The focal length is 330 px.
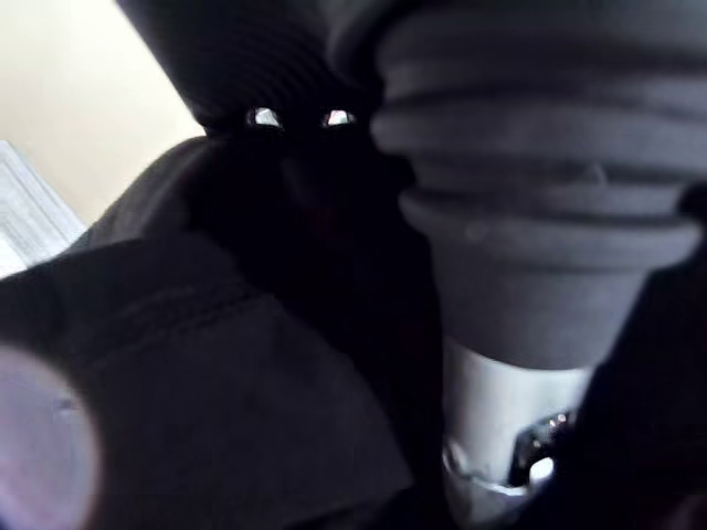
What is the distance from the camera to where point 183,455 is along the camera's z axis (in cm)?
6.5

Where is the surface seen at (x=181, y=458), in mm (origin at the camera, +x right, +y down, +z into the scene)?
(-35, 35, 65)

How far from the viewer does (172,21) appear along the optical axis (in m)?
0.060

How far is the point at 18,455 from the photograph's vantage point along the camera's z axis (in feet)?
0.201

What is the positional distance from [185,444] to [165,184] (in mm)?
62

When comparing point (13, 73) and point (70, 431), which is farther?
point (13, 73)

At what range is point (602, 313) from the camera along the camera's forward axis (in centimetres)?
6.0

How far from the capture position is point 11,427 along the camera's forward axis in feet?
0.202

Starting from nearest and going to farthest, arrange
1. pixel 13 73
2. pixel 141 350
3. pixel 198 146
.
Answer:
pixel 141 350
pixel 198 146
pixel 13 73

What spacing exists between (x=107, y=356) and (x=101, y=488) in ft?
0.081

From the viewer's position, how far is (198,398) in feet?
0.222

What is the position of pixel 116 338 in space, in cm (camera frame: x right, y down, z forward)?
(-5.2, 1.3, 7.1)

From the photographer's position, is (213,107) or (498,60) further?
(213,107)

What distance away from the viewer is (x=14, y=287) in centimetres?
6.7

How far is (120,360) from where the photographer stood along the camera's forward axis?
0.068 metres

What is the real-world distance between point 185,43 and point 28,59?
0.300 meters

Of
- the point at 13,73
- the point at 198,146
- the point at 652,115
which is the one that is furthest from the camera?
the point at 13,73

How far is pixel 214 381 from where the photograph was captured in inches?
2.73

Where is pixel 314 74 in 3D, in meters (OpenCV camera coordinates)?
(-0.010, -0.040, 0.066)

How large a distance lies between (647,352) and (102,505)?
10.5 cm
